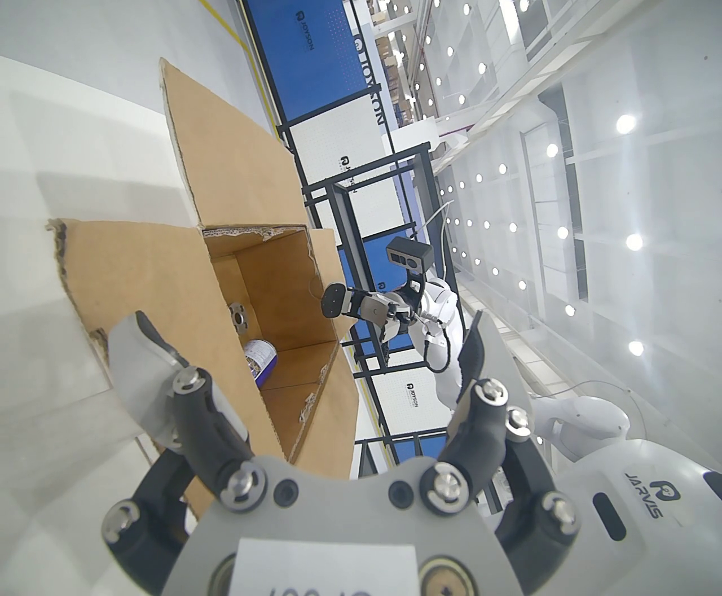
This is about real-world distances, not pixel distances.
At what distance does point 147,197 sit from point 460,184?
7514mm

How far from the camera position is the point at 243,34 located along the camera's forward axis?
8.290 ft

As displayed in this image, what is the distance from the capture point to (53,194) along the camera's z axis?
242mm

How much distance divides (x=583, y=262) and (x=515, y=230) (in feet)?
4.86

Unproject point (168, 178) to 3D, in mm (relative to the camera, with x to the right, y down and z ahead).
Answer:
(-268, -189, 398)

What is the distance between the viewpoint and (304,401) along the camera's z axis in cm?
35.5

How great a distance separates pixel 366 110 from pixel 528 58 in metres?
3.18

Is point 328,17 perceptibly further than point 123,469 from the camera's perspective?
Yes

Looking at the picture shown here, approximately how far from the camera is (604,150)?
340.9 cm

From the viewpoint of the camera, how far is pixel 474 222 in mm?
6729

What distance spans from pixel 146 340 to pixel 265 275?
0.46m

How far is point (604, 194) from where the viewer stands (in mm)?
3633

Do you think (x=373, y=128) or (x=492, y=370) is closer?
(x=492, y=370)

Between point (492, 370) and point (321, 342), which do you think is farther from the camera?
point (321, 342)

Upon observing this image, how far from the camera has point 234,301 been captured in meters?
0.49

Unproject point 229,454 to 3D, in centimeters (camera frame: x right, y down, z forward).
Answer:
(-2.7, 3.6, 6.3)

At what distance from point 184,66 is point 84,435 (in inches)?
85.64

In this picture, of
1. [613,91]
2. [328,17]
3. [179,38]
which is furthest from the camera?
[613,91]

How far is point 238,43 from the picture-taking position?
2.37 metres

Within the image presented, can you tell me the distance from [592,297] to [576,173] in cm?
205.8

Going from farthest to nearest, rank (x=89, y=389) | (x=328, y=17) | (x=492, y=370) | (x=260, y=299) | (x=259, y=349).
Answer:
(x=328, y=17) → (x=260, y=299) → (x=259, y=349) → (x=89, y=389) → (x=492, y=370)

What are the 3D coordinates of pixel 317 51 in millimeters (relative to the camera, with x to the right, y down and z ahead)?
(-277, -2573, 2629)

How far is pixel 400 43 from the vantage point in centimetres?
431.9
